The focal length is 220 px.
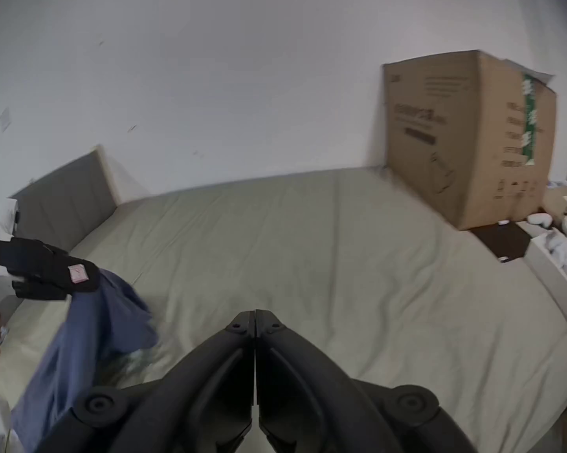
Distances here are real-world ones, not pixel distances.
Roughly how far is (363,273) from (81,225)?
1.162 m

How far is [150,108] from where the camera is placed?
0.841 metres

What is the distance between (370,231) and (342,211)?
0.134 meters

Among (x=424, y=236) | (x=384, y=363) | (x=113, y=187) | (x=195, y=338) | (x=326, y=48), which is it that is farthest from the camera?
(x=113, y=187)

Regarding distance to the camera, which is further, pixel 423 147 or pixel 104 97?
pixel 104 97

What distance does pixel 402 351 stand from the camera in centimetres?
29.6

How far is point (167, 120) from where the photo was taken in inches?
34.85

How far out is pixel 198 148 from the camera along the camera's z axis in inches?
38.12

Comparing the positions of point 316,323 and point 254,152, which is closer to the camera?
point 316,323

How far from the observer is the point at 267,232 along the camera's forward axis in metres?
0.631

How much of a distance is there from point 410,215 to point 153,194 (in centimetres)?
120.6

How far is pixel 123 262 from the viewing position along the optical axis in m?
0.567

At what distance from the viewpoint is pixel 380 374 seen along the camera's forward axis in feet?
0.894

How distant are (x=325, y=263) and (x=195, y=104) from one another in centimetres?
87.8

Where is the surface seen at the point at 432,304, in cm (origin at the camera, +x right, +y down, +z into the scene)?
(29.1, 14.9, 35.8)

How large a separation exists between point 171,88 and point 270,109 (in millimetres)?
474

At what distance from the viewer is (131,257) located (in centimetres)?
58.8

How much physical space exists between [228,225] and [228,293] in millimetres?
286

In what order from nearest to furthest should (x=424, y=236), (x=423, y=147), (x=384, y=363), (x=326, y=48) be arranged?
(x=384, y=363)
(x=424, y=236)
(x=423, y=147)
(x=326, y=48)

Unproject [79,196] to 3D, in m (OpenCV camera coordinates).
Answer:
(-0.961, -0.139, 0.748)

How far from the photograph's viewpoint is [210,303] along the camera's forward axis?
1.400 ft

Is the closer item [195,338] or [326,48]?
[195,338]

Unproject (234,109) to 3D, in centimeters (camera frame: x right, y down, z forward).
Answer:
(-20.4, -52.2, 88.6)
